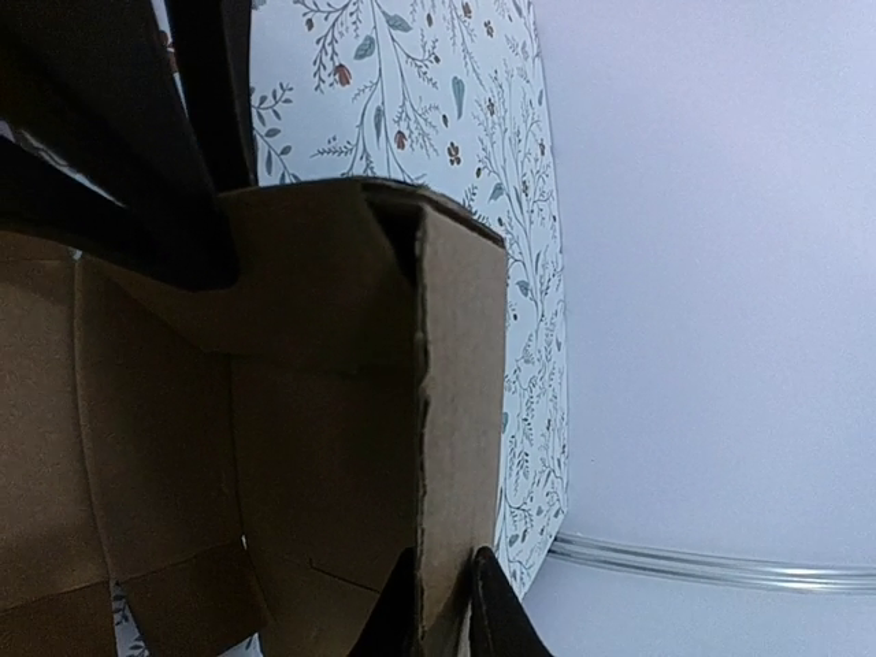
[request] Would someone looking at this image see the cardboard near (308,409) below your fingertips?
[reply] No.
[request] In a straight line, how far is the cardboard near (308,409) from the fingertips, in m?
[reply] 0.065 metres.
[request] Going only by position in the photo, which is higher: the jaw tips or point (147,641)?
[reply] The jaw tips.
